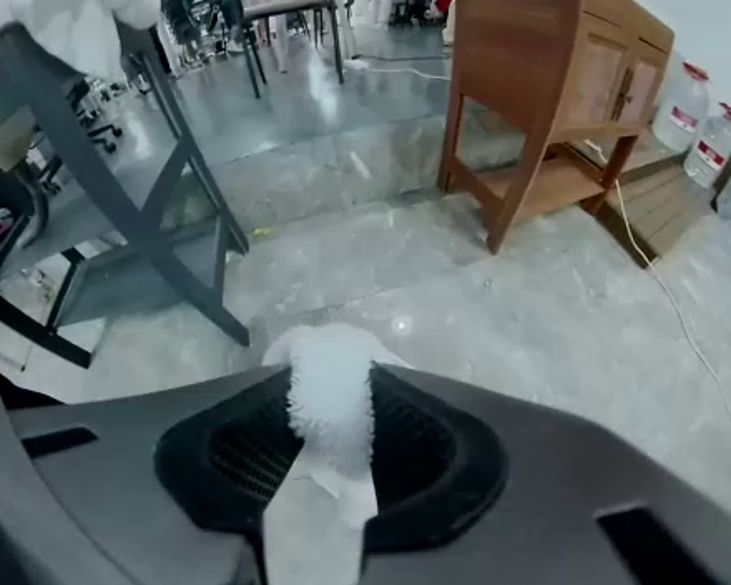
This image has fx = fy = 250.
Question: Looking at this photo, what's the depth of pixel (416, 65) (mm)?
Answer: 1099

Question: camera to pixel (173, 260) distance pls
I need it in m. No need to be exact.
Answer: 0.36

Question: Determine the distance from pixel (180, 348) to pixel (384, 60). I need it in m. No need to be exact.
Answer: 1.91

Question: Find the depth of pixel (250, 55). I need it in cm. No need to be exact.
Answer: 79

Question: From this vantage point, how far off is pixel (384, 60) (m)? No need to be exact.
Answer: 1.21

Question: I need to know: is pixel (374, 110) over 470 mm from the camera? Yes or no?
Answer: Yes

